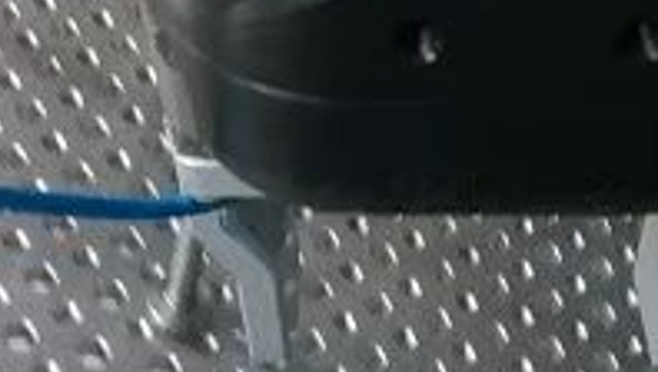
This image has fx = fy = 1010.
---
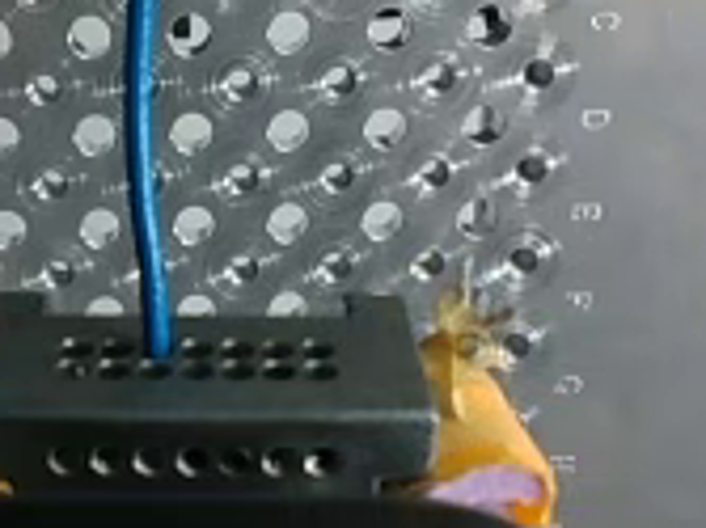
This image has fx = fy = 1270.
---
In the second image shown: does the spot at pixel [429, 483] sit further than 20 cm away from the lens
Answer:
no
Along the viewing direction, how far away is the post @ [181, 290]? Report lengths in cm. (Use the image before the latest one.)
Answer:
approx. 28.7 cm
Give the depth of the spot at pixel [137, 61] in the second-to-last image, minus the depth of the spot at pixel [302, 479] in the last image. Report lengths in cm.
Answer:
24.9 cm
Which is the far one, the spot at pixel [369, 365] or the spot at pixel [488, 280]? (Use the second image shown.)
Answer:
the spot at pixel [488, 280]
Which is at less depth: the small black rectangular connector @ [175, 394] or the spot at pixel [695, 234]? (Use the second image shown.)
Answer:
the small black rectangular connector @ [175, 394]
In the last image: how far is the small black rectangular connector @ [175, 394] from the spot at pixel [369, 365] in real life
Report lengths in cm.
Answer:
approx. 1.8 cm
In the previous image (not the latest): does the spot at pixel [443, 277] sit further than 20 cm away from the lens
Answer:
yes
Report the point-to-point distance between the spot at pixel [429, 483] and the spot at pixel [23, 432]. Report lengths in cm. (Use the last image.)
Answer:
approx. 3.6 cm
